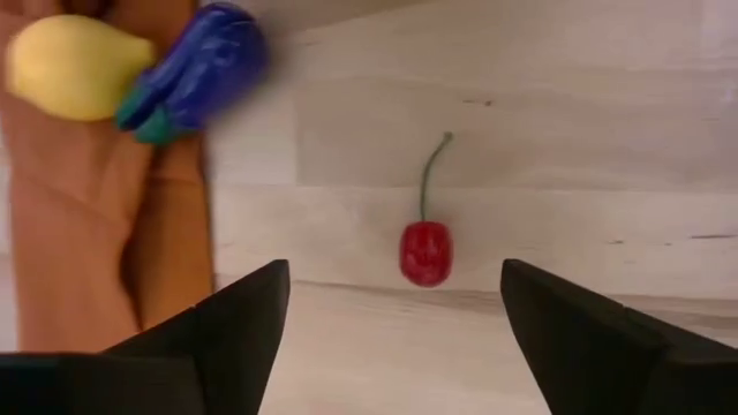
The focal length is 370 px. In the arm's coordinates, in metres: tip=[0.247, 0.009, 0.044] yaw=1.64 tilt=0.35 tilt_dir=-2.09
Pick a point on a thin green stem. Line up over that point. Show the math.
Thin green stem: pixel (446, 134)
Where the gripper would land: (421, 244)
Error right in the picture: about 0.006 m
Error up in the picture: about 0.043 m
Picture right, in the arm's axes = (cos(yaw), sin(yaw)) = (cos(1.64), sin(1.64)) = (-0.069, 0.998)
Picture up, in the arm's axes = (-sin(yaw), cos(yaw)) = (-0.998, -0.069)
Move = error right * picture right + error up * picture up = 0.006 * (-0.069, 0.998) + 0.043 * (-0.998, -0.069) = (-0.043, 0.003) m
Goal = tip + move = (0.247, 0.009) + (-0.043, 0.003) = (0.204, 0.012) m
Distance to move = sqrt((-0.043)^2 + 0.003^2) = 0.043 m
Lined up already (within 0.02 m)? 0.043 >= 0.02, so no
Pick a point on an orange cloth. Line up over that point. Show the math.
Orange cloth: pixel (111, 236)
Where the gripper would land: (421, 244)
Error right in the picture: about -0.160 m
Error up in the picture: about -0.009 m (as if seen from straight overhead; perspective puts the point's pixel above the landing spot)
Picture right, in the arm's axes = (cos(yaw), sin(yaw)) = (cos(1.64), sin(1.64)) = (-0.069, 0.998)
Picture up, in the arm's axes = (-sin(yaw), cos(yaw)) = (-0.998, -0.069)
Move = error right * picture right + error up * picture up = -0.160 * (-0.069, 0.998) + (-0.009) * (-0.998, -0.069) = (0.020, -0.159) m
Goal = tip + move = (0.247, 0.009) + (0.020, -0.159) = (0.267, -0.150) m
Distance to move = sqrt(0.020^2 + (-0.159)^2) = 0.160 m
Lined up already (within 0.02 m)? 0.160 >= 0.02, so no
